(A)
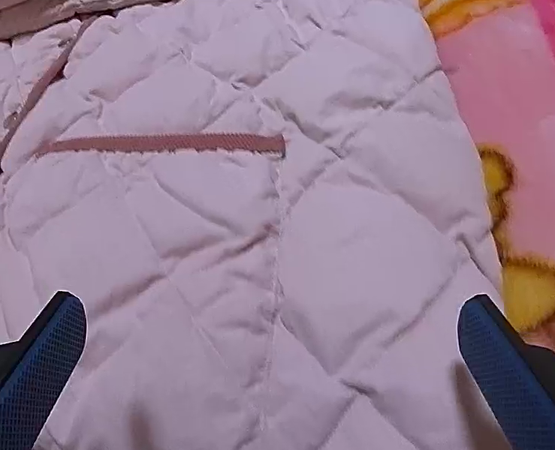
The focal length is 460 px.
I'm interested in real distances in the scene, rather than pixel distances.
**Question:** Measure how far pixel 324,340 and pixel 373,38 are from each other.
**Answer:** about 184 millimetres

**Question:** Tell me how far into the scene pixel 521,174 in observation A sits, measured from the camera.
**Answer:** about 214 millimetres

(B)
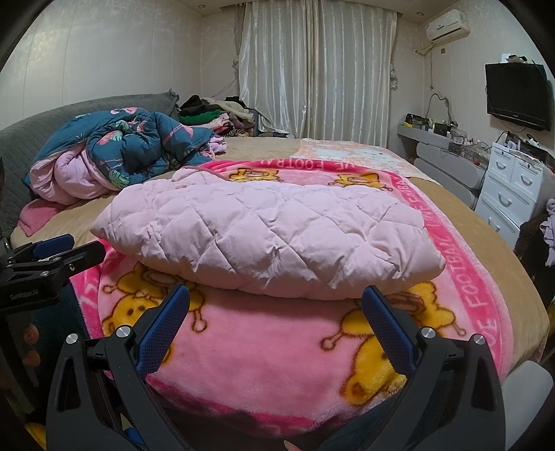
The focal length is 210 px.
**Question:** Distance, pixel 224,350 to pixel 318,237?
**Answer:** about 187 millimetres

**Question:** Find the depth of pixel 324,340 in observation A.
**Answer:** about 152 millimetres

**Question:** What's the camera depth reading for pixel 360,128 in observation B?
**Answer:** about 2555 millimetres

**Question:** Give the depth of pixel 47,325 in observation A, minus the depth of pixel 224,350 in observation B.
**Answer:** -132 millimetres

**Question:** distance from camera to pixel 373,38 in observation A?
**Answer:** about 253 millimetres

